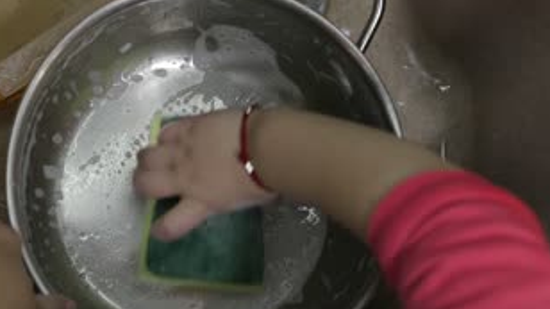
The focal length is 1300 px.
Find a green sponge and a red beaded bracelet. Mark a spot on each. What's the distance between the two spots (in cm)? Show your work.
Green sponge: pixel (204, 249), depth ~ 78.1 cm
Red beaded bracelet: pixel (247, 150), depth ~ 67.3 cm
Gap in the image plane ~ 6.1 cm
Depth gap = 78.1 - 67.3 = 10.8 cm
Distance = sqrt(gap in the image plane**2 + depth gap**2) = sqrt(6.1**2 + 10.8**2) = 12.4 cm
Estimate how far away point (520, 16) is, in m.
0.746
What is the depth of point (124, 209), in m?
0.795
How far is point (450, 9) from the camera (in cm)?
81.7
